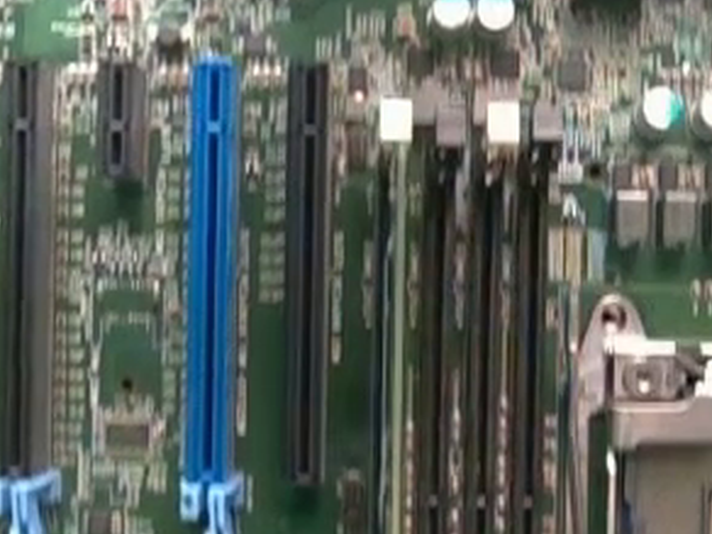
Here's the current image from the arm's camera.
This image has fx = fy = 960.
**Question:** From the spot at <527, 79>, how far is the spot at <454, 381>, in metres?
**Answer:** 0.069 metres

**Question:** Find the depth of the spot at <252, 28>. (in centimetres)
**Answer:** 21.5 centimetres

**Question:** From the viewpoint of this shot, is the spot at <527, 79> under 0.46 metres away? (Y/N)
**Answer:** Y

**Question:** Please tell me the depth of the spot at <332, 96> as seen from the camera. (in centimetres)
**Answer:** 20.9 centimetres

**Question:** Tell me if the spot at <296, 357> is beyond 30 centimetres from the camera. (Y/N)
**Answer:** N

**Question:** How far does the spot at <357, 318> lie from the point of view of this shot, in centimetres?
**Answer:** 21.2 centimetres

